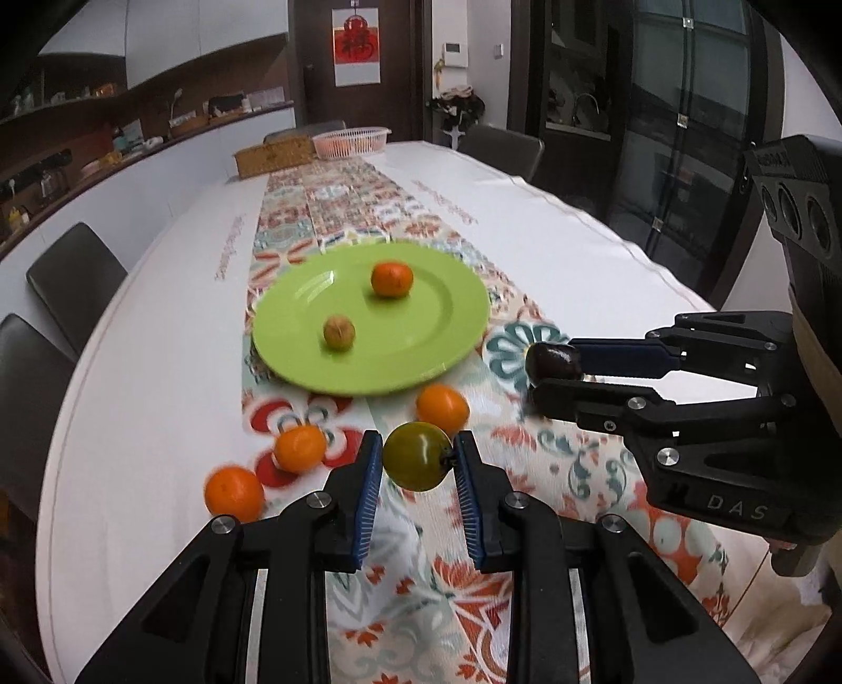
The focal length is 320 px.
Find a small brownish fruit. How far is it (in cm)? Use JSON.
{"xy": [338, 332], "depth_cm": 25.0}
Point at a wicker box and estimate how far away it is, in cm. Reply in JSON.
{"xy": [274, 156], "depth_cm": 80.3}
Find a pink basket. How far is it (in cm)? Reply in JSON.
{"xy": [350, 141], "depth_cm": 84.6}
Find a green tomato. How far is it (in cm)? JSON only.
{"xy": [419, 455], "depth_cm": 11.1}
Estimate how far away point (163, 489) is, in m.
0.174
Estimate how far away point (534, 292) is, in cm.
33.2
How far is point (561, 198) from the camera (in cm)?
200.0
